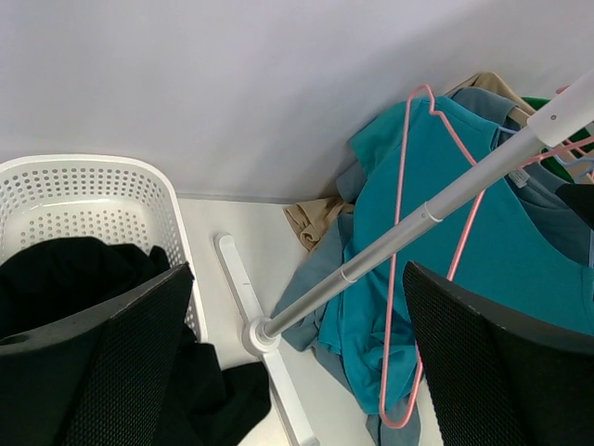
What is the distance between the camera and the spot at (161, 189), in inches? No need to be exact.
22 inches.
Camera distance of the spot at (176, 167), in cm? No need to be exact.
61 centimeters.
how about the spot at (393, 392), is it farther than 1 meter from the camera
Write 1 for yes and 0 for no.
0
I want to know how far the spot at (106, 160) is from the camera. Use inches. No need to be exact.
21 inches.
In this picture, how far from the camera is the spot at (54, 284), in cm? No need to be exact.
42 centimeters.
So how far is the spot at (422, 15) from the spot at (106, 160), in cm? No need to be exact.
49 centimeters.
